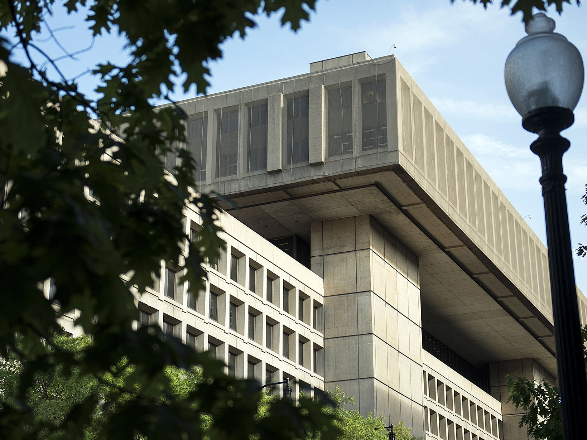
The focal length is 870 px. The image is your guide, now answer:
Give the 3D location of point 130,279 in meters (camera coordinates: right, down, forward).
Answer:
(-0.93, 0.34, 4.95)

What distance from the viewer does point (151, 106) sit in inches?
207

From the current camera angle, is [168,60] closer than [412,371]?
Yes

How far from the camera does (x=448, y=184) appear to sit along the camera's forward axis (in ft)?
201

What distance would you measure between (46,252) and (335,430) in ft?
6.11

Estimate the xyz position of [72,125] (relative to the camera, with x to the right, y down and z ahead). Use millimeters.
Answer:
(-1540, -658, 6035)

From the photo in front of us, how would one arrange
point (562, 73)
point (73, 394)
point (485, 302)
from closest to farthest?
point (562, 73), point (73, 394), point (485, 302)

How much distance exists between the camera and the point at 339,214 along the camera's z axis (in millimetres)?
59015

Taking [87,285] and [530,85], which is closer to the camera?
[87,285]

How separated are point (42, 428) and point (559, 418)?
13671 millimetres

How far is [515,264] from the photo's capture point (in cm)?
7249

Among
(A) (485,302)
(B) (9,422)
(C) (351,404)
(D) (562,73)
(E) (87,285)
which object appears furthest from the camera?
(A) (485,302)

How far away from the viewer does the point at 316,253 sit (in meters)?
59.7

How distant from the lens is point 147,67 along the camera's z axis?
16.1ft

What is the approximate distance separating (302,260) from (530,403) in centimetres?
4516

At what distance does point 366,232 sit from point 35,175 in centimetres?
5454

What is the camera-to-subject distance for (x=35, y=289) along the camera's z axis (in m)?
3.34

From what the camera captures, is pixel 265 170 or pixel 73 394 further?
pixel 265 170

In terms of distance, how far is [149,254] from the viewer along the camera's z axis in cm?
478

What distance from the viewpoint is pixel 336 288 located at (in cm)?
5793

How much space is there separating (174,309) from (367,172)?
15.5 m

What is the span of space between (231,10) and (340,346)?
52773 millimetres

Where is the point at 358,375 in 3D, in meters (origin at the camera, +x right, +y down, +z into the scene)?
(4.07, 9.74, 54.82)
